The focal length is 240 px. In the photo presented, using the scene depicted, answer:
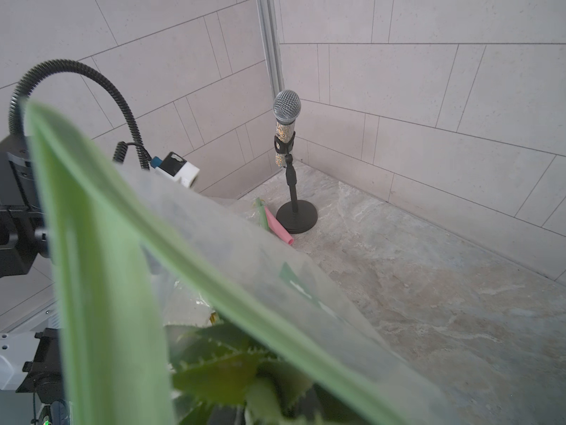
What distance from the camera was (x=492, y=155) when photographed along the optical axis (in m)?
0.448

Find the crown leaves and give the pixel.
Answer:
[223, 367]

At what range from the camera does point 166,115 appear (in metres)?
0.626

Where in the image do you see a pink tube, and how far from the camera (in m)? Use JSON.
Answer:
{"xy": [279, 227], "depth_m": 0.631}

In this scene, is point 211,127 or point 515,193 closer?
point 515,193

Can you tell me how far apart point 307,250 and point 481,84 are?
1.374 feet

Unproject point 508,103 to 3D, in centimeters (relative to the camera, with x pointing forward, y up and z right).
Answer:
(40.8, 15.6, 34.7)

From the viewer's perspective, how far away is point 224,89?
2.282ft

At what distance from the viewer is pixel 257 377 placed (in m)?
0.071

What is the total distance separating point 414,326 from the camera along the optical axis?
438 mm

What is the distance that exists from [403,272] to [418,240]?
0.299ft

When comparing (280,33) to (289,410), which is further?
(280,33)

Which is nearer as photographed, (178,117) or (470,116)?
(470,116)

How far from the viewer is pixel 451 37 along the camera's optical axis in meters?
0.420

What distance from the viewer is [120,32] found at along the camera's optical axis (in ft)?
1.658

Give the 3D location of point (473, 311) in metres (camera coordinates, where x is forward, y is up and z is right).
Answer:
(0.442, -0.164, 0.337)

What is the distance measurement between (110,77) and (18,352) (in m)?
0.522

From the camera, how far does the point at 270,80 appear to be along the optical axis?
77.5 cm

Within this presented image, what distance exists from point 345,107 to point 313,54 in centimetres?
15.0
